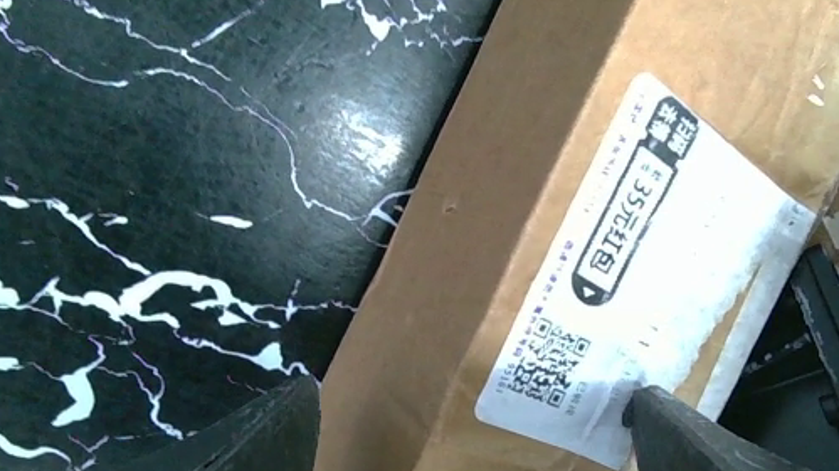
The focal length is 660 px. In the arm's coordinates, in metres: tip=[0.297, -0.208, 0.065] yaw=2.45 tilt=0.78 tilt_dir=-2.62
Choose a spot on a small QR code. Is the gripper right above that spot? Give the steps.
Small QR code: at (555, 350)
Where the gripper would land: (476, 399)
Gap right in the image ≈ 0.011 m
Gap up in the image ≈ 0.014 m
Image right, in the arm's axes = (cos(yaw), sin(yaw)) = (cos(2.45), sin(2.45)) = (-0.770, 0.638)
Image up, in the arm's axes = (-sin(yaw), cos(yaw)) = (-0.638, -0.770)
Move = gap right × image right + gap up × image up = 0.011 × (-0.770, 0.638) + 0.014 × (-0.638, -0.770) = (-0.017, -0.004) m
Goal = tip + move = (0.297, -0.208) + (-0.017, -0.004) = (0.280, -0.212) m
Distance to move = √((-0.017)² + (-0.004)²) = 0.017 m
Lined up (within 0.02 m)? 0.017 < 0.02, so yes
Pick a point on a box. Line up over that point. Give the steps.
Box: at (764, 17)
Where the gripper would land: (476, 399)
Gap right in the image ≈ 0.055 m
Gap up in the image ≈ 0.084 m
Image right, in the arm's axes = (cos(yaw), sin(yaw)) = (cos(2.45), sin(2.45)) = (-0.770, 0.638)
Image up, in the arm's axes = (-sin(yaw), cos(yaw)) = (-0.638, -0.770)
Move = gap right × image right + gap up × image up = 0.055 × (-0.770, 0.638) + 0.084 × (-0.638, -0.770) = (-0.096, -0.030) m
Goal = tip + move = (0.297, -0.208) + (-0.096, -0.030) = (0.201, -0.238) m
Distance to move = √((-0.096)² + (-0.030)²) = 0.101 m
Lined up before moving (within 0.02 m)? 0.101 ≥ 0.02, so no
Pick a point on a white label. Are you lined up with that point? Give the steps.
White label: at (671, 224)
Where the gripper would land: (476, 399)
Gap right in the image ≈ 0.035 m
Gap up in the image ≈ 0.039 m
Image right, in the arm's axes = (cos(yaw), sin(yaw)) = (cos(2.45), sin(2.45)) = (-0.770, 0.638)
Image up, in the arm's axes = (-sin(yaw), cos(yaw)) = (-0.638, -0.770)
Move = gap right × image right + gap up × image up = 0.035 × (-0.770, 0.638) + 0.039 × (-0.638, -0.770) = (-0.052, -0.008) m
Goal = tip + move = (0.297, -0.208) + (-0.052, -0.008) = (0.245, -0.216) m
Distance to move = √((-0.052)² + (-0.008)²) = 0.053 m
Lined up (within 0.02 m)? 0.053 ≥ 0.02, so no
